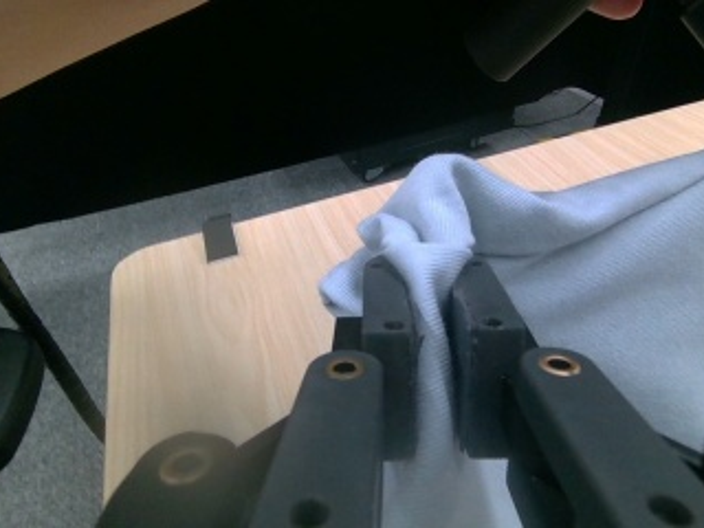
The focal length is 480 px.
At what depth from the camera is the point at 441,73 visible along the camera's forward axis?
4.399 feet

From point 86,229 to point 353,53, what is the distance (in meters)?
1.04

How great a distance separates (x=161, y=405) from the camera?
0.24 m

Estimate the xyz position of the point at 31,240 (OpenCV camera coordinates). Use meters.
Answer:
(-1.031, -0.075, 1.597)

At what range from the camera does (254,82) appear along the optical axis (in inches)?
47.95

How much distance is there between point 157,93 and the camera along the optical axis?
1.18m

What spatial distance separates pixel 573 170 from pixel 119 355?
345mm

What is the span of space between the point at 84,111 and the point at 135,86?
0.441 ft

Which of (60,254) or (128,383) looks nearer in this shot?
(128,383)

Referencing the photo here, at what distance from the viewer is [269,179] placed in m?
1.67

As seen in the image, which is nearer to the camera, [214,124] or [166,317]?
[166,317]

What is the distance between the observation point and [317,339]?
26.7 centimetres

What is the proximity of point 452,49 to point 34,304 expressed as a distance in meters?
1.35

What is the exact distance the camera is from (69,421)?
1075 mm

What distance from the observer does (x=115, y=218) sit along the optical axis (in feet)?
5.38

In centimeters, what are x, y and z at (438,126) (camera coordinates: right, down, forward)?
(27.0, -42.5, 146.2)

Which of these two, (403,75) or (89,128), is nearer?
(89,128)
